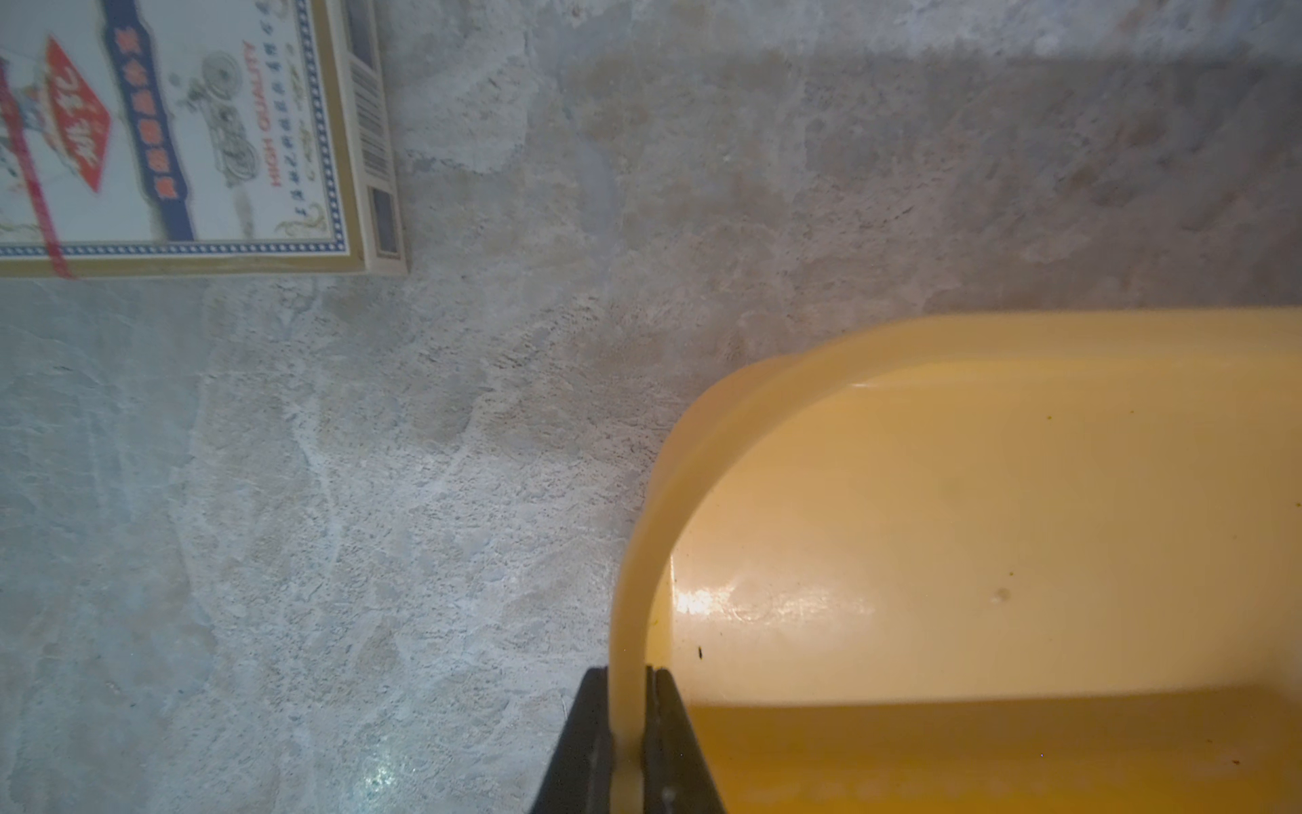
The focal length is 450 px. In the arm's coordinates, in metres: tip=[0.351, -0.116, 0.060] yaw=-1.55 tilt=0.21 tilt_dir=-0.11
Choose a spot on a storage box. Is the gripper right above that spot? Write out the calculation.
Storage box: at (196, 131)
Going straight down, the gripper lands at: (629, 557)
Gap right in the image ≈ -0.091 m
Gap up in the image ≈ 0.105 m
Image right, in the arm's axes = (cos(yaw), sin(yaw)) = (cos(-1.55), sin(-1.55)) = (0.021, -1.000)
Image up, in the arm's axes = (-sin(yaw), cos(yaw)) = (1.000, 0.021)
Move = gap right × image right + gap up × image up = -0.091 × (0.021, -1.000) + 0.105 × (1.000, 0.021) = (0.103, 0.093) m
Target = tip + move = (0.351, -0.116) + (0.103, 0.093) = (0.454, -0.023) m
Length of the move = √(0.103² + 0.093²) = 0.139 m
Lined up (within 0.02 m)? 0.139 ≥ 0.02, so no
